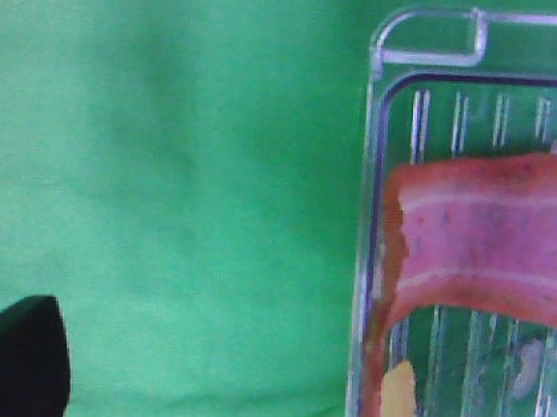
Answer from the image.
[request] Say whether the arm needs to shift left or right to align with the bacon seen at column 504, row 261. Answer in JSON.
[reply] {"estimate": "right"}
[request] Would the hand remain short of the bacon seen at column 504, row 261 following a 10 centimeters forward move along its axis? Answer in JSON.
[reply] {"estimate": false}
